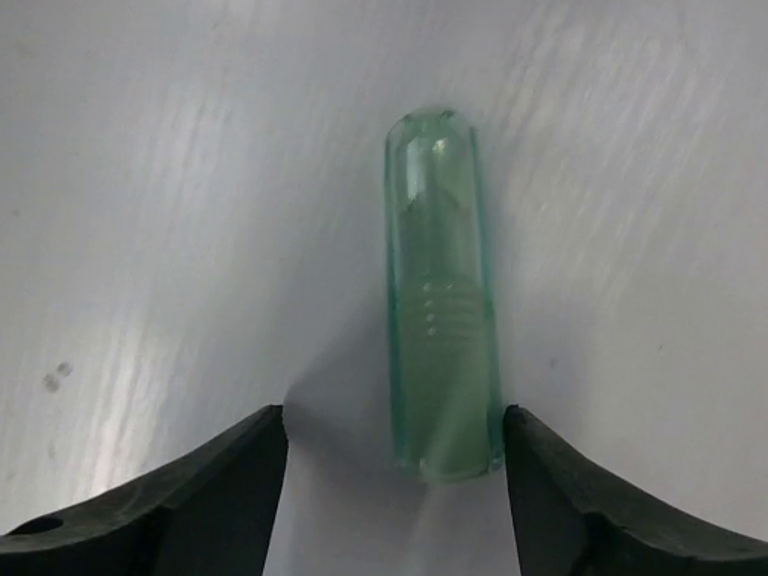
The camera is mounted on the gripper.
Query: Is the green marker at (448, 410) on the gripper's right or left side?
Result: right
